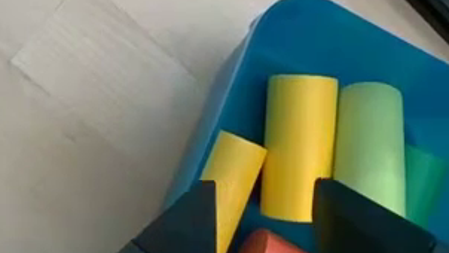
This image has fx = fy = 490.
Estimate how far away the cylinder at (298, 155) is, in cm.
20.3
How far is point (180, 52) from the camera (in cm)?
21.9
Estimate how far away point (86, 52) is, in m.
0.210
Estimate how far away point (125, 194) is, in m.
0.215
